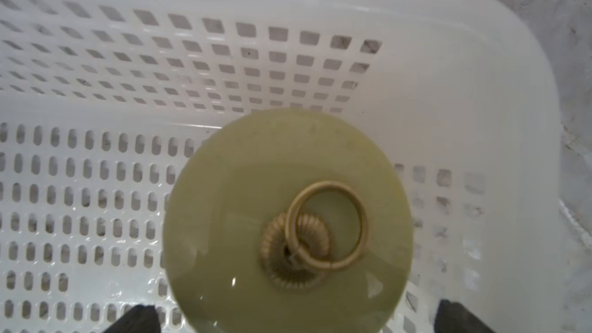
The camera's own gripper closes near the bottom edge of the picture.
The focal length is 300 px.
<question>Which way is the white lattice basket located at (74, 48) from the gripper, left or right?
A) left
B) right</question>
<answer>A</answer>
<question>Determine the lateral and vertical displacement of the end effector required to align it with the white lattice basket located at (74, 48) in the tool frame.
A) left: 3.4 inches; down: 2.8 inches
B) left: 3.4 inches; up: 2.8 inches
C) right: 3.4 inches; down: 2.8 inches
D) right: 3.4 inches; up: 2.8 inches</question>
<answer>B</answer>
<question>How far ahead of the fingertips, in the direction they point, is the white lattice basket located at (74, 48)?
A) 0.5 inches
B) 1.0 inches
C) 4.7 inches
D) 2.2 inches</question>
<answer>D</answer>
